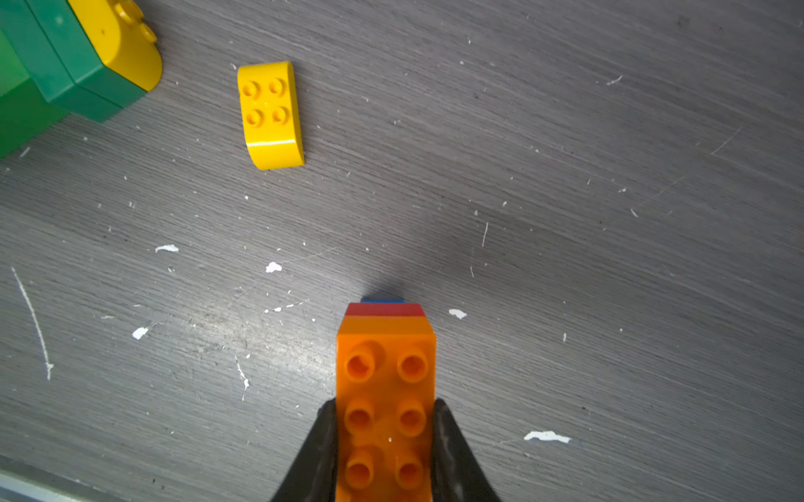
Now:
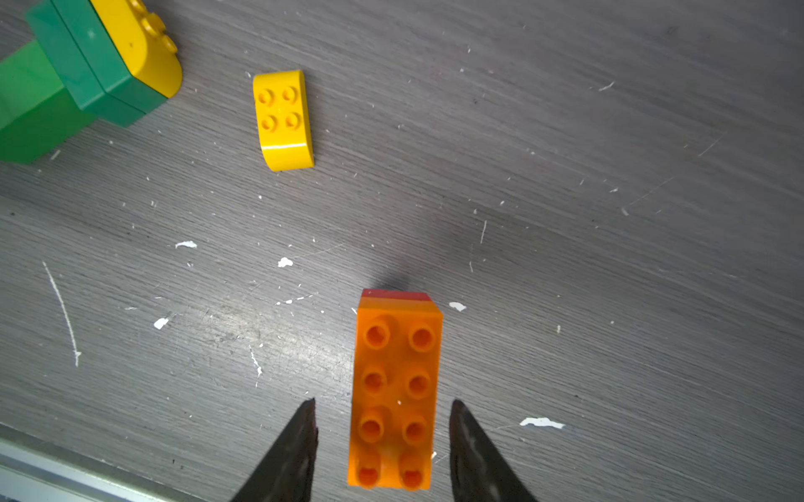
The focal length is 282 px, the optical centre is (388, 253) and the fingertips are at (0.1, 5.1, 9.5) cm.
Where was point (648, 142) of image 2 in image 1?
[657, 139]
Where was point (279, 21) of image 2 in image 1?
[267, 9]
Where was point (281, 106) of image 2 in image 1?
[267, 99]
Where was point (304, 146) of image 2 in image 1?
[293, 143]
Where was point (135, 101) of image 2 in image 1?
[109, 93]
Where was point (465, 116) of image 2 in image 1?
[465, 112]
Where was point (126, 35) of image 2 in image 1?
[98, 21]
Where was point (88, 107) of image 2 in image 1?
[56, 100]
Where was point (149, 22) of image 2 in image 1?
[123, 8]
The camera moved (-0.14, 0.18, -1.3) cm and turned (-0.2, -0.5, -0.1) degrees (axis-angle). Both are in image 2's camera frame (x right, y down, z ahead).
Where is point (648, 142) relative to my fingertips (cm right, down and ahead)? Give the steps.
Same point in image 1: (657, 139)
Lens distortion: small, but non-square pixels can throw off triangulation
Depth by eye ≈ 20.9 cm
Right of the camera ≈ 19.4 cm
Down from the camera ≈ -7.7 cm
Offset = (right, down, depth) − fingertips = (19.4, -7.7, 20.9) − (0.1, 5.1, 9.5) = (19.3, -12.8, 11.4) cm
Is that point where the fingertips would close? no
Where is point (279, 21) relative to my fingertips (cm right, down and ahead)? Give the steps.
Same point in image 1: (267, 9)
Lens distortion: small
With the camera's turn undone = (267, 9) rotated by (0.2, 0.5, 0.1) degrees = (270, 8)
Disparity in y = 8 − 21 = -13 px
Pixels from centre = 8 − 253 = -245 px
Depth = (focal length × move down − pixels from centre × move ahead) ÷ disparity = (282 × 0.18 − (-245) × (-1.3)) ÷ (-13) = (50.76 − 318.5) ÷ (-13) = -267.74 ÷ (-13) = 20.6 cm
Right of the camera ≈ -7.9 cm
Down from the camera ≈ -15.9 cm
Offset = (right, down, depth) − fingertips = (-7.9, -15.9, 20.6) − (0.1, 5.1, 9.5) = (-8.0, -21.0, 11.1) cm
Is that point where the fingertips would close? no
